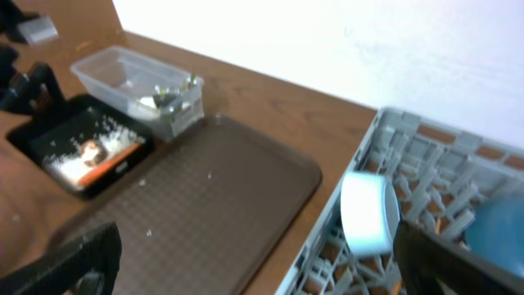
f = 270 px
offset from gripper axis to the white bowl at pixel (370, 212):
Right: 13.2 centimetres, down: 13.4 centimetres.
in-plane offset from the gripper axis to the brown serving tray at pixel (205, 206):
Left: 9.7 centimetres, down: 21.6 centimetres.
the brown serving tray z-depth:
46.3 centimetres.
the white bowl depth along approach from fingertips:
18.6 centimetres.
